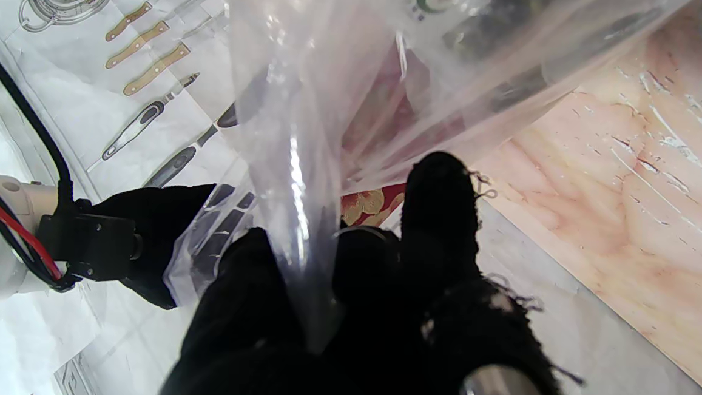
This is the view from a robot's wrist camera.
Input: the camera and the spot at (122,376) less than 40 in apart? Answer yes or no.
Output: Yes.
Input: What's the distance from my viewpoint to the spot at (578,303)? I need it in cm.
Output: Around 44.6 cm.
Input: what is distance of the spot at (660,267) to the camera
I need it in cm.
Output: Around 27.1 cm.
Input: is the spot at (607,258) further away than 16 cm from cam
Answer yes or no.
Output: Yes.
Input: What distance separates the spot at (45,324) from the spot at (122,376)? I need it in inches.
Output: Around 6.9 in.
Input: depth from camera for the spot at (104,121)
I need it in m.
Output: Around 0.656 m.
